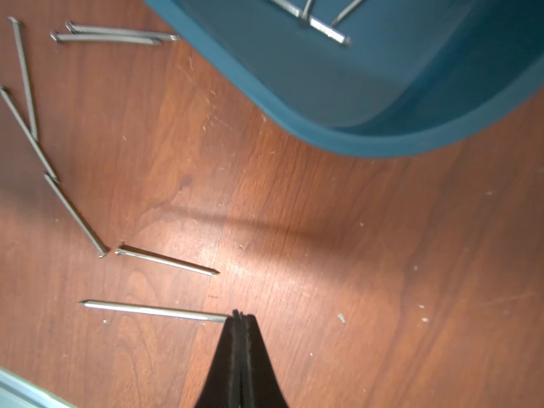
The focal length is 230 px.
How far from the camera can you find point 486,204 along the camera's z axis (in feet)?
0.47

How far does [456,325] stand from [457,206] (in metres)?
0.07

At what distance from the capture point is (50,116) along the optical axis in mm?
141

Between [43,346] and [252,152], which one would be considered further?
[43,346]

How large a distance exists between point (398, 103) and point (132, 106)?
0.16 meters

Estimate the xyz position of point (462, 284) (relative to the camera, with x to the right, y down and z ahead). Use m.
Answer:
(0.109, 0.043, 0.150)

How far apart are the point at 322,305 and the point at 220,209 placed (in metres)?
0.09

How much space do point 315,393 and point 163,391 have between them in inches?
4.57

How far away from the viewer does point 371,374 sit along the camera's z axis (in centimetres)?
16.1

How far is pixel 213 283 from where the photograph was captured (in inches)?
6.13

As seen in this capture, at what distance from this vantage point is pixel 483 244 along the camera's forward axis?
0.15 metres

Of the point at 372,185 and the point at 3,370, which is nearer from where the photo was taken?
the point at 372,185

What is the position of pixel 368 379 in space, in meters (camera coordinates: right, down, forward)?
(0.061, 0.108, 0.162)

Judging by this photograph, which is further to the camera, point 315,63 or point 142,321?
point 142,321

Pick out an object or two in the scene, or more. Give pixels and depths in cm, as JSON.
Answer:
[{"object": "box", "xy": [349, 143], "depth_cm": 7.6}, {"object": "desktop", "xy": [385, 265], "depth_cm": 15.0}]

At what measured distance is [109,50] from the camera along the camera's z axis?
0.13 m

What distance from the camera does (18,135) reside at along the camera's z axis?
0.14 m

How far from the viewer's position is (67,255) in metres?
0.16
